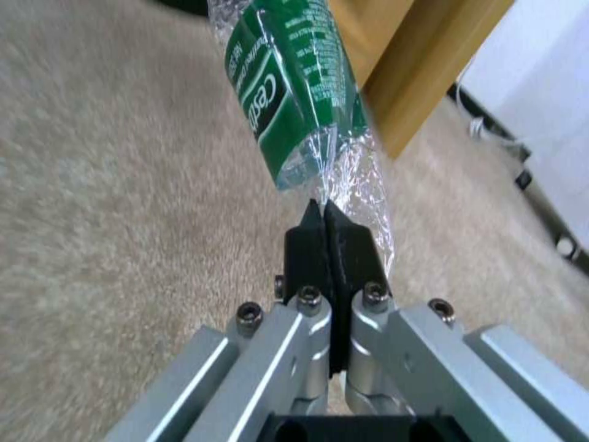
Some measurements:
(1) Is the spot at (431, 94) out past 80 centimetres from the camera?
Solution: No
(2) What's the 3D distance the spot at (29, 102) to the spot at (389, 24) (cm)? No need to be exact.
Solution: Estimated: 49 centimetres.
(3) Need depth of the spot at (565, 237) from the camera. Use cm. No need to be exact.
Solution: About 98 centimetres.
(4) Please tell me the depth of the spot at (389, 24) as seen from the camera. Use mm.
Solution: Estimated at 501 millimetres.
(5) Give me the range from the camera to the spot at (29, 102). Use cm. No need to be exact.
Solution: Estimated at 25 centimetres.
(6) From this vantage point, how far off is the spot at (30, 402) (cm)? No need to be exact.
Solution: It's about 16 centimetres away.
